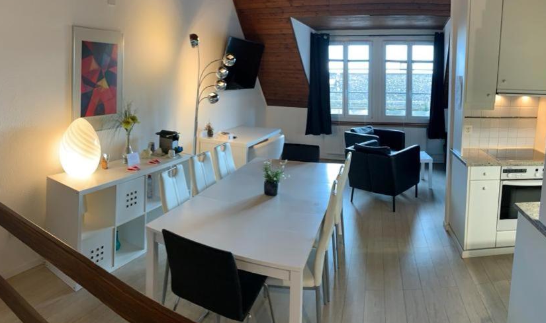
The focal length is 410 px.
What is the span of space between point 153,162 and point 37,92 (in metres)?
1.18

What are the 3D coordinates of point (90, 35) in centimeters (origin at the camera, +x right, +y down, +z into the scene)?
(-157, -108, 351)

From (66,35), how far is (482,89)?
3588mm

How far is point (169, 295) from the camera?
3102mm

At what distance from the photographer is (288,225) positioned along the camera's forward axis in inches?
101

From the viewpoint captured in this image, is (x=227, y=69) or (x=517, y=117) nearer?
(x=517, y=117)

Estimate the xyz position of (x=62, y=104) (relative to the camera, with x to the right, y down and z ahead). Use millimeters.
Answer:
(-1735, -475, 3380)

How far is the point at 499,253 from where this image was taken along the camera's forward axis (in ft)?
12.5

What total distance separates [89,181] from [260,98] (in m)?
4.70

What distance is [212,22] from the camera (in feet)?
18.2

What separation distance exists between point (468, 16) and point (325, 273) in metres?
2.53

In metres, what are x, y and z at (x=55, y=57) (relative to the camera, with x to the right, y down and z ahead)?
(-1.73, -0.83, 3.26)

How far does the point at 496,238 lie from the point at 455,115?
1241mm

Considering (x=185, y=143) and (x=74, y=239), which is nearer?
(x=74, y=239)

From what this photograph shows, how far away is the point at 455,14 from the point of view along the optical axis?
4055 mm

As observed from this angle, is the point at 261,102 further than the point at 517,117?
Yes

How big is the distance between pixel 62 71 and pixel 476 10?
11.6 ft

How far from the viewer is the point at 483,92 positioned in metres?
3.70

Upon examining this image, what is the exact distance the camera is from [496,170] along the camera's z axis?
11.8 feet

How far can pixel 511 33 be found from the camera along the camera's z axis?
141 inches

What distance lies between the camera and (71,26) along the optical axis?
335 cm

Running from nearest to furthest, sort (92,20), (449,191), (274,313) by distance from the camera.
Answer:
(274,313) < (92,20) < (449,191)

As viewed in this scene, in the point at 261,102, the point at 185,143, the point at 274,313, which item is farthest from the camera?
the point at 261,102
